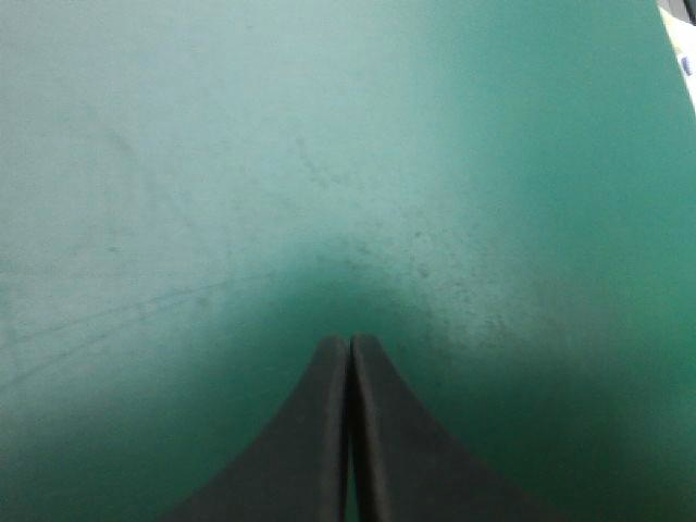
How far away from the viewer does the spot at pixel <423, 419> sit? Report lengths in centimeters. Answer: The depth is 8 centimeters.
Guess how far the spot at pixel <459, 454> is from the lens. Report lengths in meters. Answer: Estimated at 0.07 meters.
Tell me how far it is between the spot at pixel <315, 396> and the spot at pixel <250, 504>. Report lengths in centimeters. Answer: They're about 3 centimeters apart.
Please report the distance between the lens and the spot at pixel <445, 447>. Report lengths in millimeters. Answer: 74 millimeters, roughly.
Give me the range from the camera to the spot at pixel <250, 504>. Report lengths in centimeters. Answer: Close to 6 centimeters.
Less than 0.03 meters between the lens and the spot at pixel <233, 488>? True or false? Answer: False
